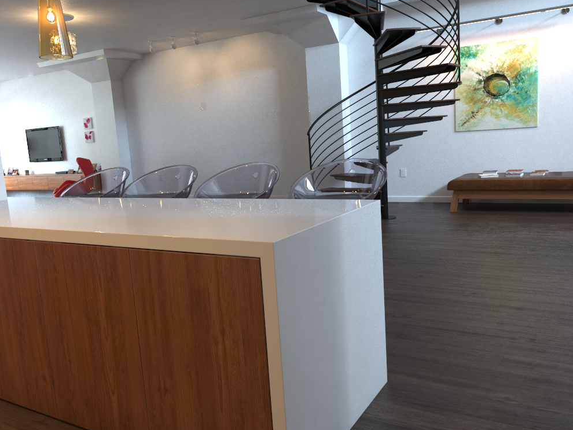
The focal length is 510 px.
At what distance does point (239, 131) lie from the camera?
9576 mm

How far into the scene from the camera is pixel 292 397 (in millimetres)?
1632

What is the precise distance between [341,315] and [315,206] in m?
0.49

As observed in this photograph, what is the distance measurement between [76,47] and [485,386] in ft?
22.6

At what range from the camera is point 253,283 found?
158cm

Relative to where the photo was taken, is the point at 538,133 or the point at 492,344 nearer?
the point at 492,344

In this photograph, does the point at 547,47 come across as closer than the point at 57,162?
Yes

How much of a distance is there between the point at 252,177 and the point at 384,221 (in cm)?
368

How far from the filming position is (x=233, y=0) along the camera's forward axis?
22.5ft

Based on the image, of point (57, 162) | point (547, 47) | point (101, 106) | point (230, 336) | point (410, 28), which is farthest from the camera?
point (57, 162)

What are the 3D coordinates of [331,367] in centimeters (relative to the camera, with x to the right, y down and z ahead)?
(16, 56, 188)

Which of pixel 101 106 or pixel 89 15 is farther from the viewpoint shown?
pixel 101 106

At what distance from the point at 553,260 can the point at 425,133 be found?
3926mm

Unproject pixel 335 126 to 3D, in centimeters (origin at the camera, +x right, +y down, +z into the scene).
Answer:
(80, -142, 825)

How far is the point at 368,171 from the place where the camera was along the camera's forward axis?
2.79m

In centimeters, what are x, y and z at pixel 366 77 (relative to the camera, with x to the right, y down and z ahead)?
(128, -219, 817)

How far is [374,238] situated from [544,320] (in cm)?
147

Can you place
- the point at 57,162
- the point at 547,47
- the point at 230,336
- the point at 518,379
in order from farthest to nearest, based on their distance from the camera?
1. the point at 57,162
2. the point at 547,47
3. the point at 518,379
4. the point at 230,336

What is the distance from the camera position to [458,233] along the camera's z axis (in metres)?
5.56

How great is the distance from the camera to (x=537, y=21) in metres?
6.85

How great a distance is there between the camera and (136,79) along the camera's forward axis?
10673 millimetres

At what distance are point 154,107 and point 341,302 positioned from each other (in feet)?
31.0

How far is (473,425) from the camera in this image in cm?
201
